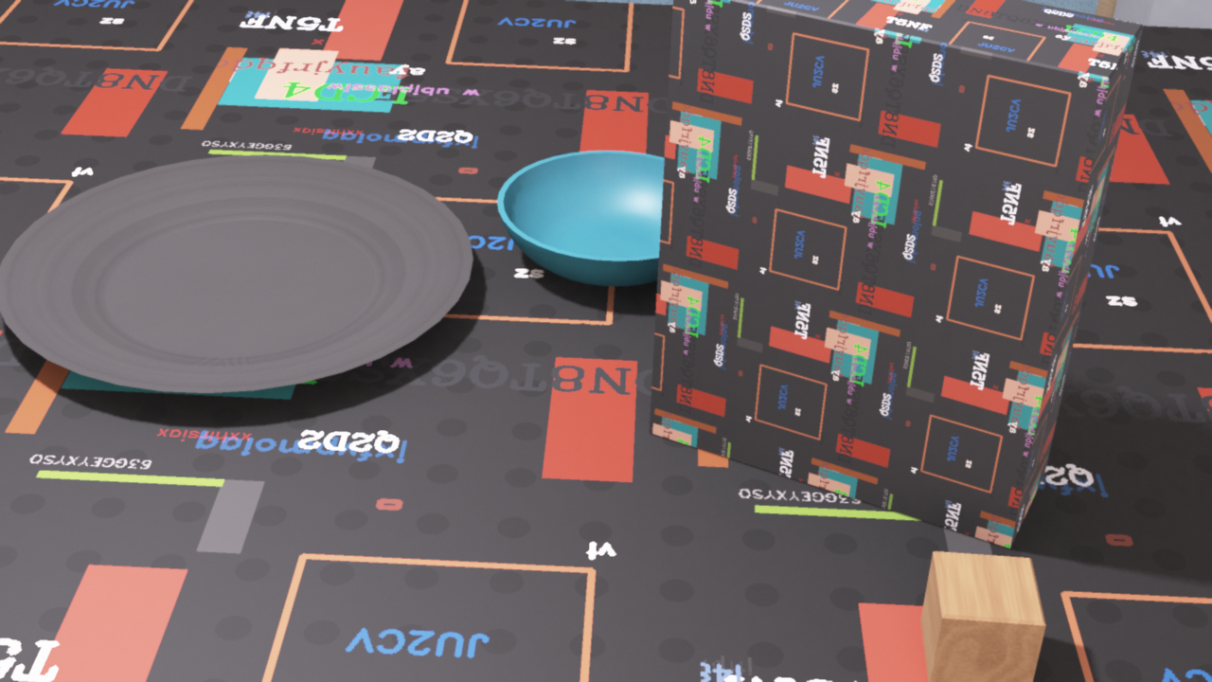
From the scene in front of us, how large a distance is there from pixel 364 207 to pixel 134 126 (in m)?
0.184

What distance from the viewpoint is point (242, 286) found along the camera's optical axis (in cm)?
81.3

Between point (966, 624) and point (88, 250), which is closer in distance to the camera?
point (966, 624)

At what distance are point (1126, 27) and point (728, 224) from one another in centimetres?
16.5

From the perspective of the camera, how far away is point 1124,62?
58.0 centimetres

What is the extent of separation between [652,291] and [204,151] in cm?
28.7

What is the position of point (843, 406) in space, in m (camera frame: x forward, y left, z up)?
(0.674, -0.096, -0.027)

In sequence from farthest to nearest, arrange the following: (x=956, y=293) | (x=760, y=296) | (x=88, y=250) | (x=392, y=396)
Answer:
1. (x=88, y=250)
2. (x=392, y=396)
3. (x=760, y=296)
4. (x=956, y=293)

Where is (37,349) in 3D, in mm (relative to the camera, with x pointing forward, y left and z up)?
(738, 253, -4)

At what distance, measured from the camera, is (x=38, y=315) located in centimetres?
76.7

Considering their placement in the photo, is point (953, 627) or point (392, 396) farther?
point (392, 396)

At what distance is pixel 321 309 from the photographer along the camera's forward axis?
2.619 feet

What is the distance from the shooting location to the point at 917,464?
671mm

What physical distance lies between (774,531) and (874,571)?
4.4cm

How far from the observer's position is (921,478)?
67.3 cm

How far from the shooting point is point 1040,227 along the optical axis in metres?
0.596

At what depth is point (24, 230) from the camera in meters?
0.861
